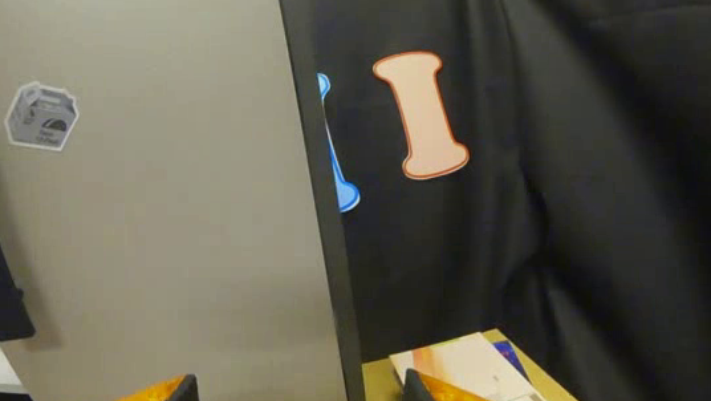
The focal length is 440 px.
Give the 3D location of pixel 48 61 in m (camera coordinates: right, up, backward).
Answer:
(-0.190, 0.102, -0.202)

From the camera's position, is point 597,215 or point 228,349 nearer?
point 228,349

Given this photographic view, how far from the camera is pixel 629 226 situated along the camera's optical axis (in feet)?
2.402

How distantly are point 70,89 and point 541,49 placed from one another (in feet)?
3.215

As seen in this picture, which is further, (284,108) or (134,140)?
(284,108)

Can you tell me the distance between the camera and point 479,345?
660 mm

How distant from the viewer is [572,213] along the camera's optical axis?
87.4 cm

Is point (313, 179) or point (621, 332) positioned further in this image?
point (621, 332)

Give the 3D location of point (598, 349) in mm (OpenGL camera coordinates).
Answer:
(580, -385, -815)

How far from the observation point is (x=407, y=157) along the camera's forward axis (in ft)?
2.999

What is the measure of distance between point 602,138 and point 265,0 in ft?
2.560

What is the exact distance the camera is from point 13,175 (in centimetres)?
20.3

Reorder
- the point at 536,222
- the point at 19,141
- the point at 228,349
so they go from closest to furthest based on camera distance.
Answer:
the point at 19,141, the point at 228,349, the point at 536,222

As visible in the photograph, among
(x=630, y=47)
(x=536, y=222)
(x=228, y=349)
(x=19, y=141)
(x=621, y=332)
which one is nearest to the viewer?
(x=19, y=141)

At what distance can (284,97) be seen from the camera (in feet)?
0.904

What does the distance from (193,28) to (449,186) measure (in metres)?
0.788

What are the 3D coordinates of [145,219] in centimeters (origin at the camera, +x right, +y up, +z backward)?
(-13.5, -1.4, -24.9)

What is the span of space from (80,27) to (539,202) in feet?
3.242

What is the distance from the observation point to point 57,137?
21.4cm

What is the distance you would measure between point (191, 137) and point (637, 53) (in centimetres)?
81.0

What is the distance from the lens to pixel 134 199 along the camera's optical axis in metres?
0.244

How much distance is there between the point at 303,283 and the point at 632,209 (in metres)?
0.732

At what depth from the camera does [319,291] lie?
31.2 centimetres
